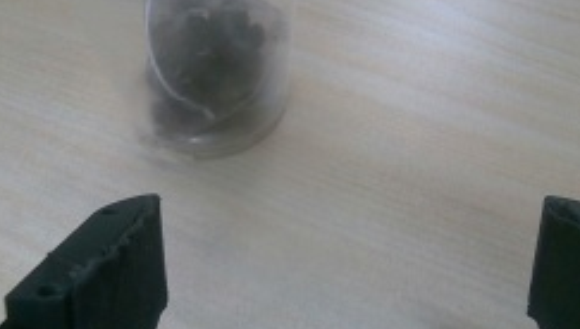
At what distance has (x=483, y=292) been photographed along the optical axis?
0.127 m

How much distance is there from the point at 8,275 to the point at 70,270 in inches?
2.97

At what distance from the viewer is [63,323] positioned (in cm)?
6.3

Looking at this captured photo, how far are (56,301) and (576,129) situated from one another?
15.3 cm

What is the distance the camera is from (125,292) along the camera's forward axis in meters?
0.077

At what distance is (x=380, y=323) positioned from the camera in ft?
0.401

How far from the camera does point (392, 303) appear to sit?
125 millimetres

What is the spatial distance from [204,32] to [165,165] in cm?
4.5

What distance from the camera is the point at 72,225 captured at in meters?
0.138

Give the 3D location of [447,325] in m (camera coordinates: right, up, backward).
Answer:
(0.038, -0.039, -0.122)

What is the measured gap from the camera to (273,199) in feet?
0.468

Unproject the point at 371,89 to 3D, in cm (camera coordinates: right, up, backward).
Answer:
(2.6, 2.4, -16.7)

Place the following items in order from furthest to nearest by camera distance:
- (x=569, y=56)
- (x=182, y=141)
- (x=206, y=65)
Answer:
(x=569, y=56) → (x=182, y=141) → (x=206, y=65)

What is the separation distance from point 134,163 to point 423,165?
0.083 meters

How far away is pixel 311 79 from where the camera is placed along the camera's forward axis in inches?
6.67

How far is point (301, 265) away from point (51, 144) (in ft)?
0.272

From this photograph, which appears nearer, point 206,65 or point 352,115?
point 206,65

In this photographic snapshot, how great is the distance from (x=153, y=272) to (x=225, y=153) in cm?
6.7

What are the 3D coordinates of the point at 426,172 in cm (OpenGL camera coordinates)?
(3.9, -0.2, -14.8)

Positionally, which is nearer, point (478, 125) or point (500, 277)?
point (500, 277)

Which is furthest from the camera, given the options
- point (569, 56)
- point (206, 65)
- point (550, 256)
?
point (569, 56)

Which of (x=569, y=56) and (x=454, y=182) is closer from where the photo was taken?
(x=454, y=182)

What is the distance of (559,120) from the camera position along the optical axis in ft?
0.523
